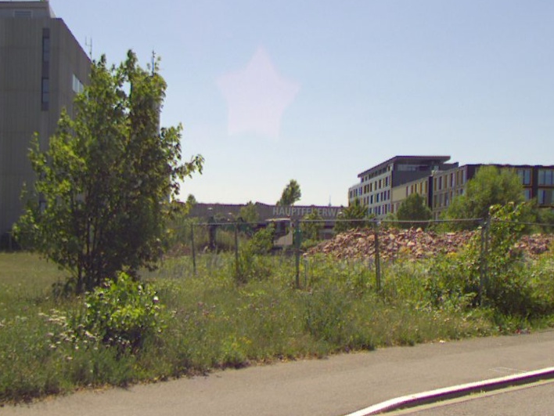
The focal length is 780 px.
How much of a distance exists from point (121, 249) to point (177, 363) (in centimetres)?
750

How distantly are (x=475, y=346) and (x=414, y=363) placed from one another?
2197 millimetres

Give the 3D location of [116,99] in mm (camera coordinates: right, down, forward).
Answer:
(-3474, -2251, 16640)

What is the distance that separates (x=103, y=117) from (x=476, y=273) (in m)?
8.08

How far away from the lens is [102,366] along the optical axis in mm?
8030

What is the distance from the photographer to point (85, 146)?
1533 centimetres

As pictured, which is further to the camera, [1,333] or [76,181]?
[76,181]

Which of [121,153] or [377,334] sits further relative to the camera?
[121,153]

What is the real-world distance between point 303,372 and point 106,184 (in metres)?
8.74

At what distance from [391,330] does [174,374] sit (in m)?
4.43

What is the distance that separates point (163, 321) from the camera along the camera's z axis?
9.30 metres

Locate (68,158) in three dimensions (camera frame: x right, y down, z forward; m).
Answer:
(-4.50, -1.02, 16.43)

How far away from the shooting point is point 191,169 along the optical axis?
16.8 metres

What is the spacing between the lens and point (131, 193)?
18.1 m

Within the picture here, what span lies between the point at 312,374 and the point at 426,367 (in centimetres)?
159

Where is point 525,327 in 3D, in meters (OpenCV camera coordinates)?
(4.36, 2.06, 14.24)

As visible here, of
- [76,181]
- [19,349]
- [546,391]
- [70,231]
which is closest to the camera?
[19,349]

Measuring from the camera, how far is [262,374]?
8790mm

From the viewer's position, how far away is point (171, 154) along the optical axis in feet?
55.5

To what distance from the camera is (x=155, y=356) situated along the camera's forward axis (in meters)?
8.38

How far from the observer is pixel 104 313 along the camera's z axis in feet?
29.3

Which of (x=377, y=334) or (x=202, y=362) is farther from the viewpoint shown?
(x=377, y=334)

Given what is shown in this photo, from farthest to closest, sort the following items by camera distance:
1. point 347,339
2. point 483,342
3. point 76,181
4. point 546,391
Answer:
point 76,181 > point 483,342 > point 347,339 > point 546,391
